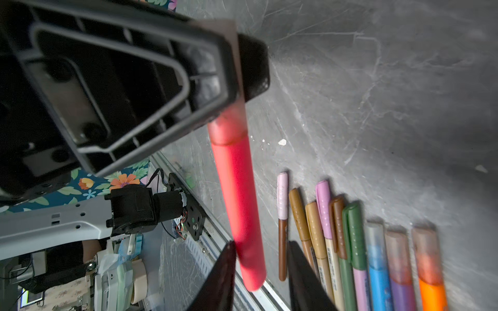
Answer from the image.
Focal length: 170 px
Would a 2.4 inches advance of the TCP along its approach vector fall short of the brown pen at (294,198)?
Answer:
Yes.
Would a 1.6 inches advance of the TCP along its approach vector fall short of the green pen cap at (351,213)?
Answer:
Yes.
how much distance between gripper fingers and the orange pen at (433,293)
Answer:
Distance is 6.0 inches.
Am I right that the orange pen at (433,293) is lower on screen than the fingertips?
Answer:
Yes.
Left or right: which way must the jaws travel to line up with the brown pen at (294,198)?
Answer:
Should be right.
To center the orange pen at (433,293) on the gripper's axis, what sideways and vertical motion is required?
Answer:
The sideways and vertical offset from the gripper's axis to the orange pen at (433,293) is 5.3 inches to the right and 2.7 inches down.
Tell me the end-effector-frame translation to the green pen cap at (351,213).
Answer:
Move the gripper 3.6 inches to the right, 1.7 inches down and 2.6 inches forward.
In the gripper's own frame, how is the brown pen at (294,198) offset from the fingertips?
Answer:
The hand-frame displacement from the fingertips to the brown pen at (294,198) is 1.8 inches to the right, 2.4 inches down and 4.3 inches forward.
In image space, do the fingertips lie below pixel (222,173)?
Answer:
Yes.
